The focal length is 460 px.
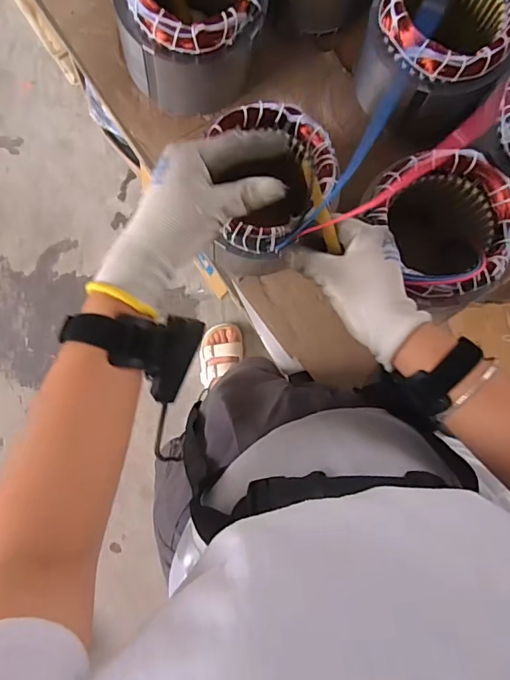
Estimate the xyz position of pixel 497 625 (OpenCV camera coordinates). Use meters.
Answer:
(0.098, 0.116, 0.194)

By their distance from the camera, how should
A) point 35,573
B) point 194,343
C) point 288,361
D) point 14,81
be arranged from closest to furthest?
point 35,573 < point 194,343 < point 288,361 < point 14,81

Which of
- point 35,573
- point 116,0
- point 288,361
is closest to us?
point 35,573

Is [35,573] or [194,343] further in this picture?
[194,343]

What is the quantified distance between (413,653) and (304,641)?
0.043 meters

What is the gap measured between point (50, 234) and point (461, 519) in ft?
4.492

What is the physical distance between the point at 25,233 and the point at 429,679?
1438 millimetres

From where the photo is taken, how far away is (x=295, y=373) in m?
0.592

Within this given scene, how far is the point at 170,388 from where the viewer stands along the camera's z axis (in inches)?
14.35

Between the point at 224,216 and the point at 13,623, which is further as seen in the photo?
the point at 224,216

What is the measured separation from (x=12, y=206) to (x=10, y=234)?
3.29 inches

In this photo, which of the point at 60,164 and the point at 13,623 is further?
the point at 60,164

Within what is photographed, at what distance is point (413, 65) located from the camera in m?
0.466

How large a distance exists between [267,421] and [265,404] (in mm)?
28

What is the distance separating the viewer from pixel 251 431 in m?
0.424

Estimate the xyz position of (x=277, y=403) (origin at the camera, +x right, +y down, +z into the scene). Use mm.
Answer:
(22, 61, 451)

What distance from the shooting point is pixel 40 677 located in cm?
20.6

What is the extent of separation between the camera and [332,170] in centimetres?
43.9

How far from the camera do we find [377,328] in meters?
0.364

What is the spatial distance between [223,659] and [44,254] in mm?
1364

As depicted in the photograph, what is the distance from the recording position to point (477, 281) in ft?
1.427

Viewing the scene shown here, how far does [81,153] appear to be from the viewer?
4.315ft

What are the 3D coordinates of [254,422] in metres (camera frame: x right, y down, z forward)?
(-0.001, 0.077, 0.434)
